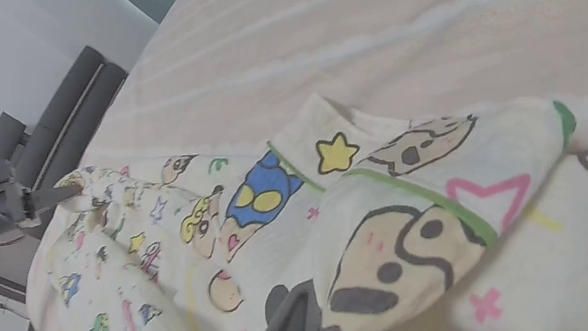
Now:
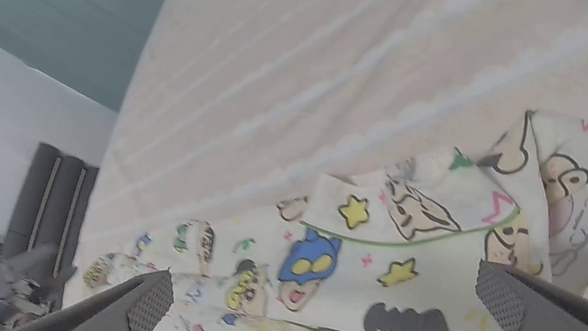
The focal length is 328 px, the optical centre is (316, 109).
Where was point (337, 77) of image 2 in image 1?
[380, 34]
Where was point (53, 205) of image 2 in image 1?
[87, 108]
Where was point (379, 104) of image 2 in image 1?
[429, 88]
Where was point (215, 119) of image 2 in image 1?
[229, 56]
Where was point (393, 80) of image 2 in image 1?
[460, 57]
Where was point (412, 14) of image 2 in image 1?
out of view
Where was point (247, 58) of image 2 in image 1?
out of view
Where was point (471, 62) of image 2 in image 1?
out of view
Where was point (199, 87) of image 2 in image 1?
[228, 17]
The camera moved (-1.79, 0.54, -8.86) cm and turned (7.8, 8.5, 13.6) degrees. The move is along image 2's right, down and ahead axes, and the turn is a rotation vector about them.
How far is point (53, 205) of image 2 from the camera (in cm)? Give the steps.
In image 1: (87, 108)
Lens distortion: too large to triangulate
Depth by eye ≈ 161.9 cm
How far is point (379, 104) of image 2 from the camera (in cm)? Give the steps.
In image 1: (429, 88)
Lens distortion: small
With the camera's turn undone = (429, 88) rotated by (-7.8, -8.5, -13.6) degrees = (374, 113)
Disparity in y = 113 − 104 = 9 px, too small to triangulate
Depth by eye ≈ 25.7 cm
